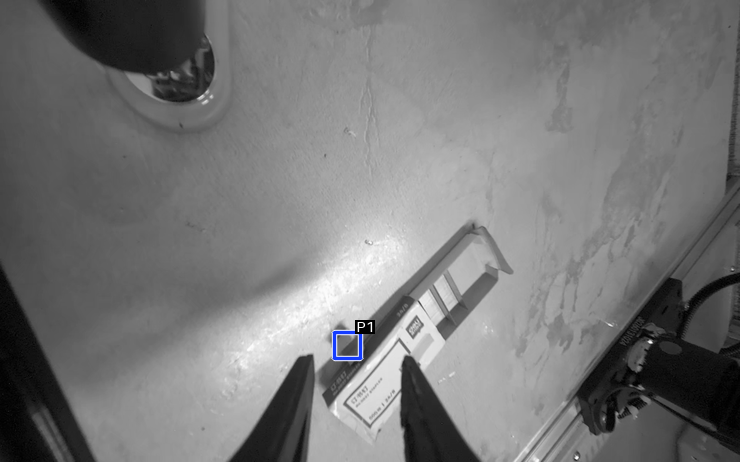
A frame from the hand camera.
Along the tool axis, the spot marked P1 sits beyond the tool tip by 3.8 centimetres.
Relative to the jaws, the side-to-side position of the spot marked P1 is 0.3 centimetres to the left.
